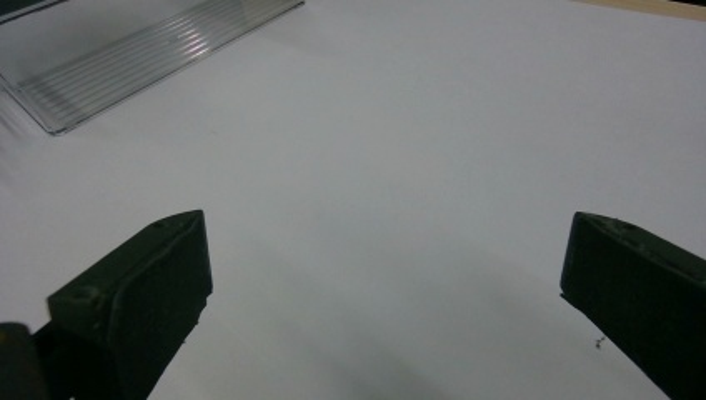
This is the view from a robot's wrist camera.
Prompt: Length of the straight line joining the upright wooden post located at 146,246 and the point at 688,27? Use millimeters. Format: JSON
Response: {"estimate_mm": null}

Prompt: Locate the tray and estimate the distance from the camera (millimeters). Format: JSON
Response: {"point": [124, 50], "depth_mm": 319}

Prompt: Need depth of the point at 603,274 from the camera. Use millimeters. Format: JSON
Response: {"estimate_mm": 77}

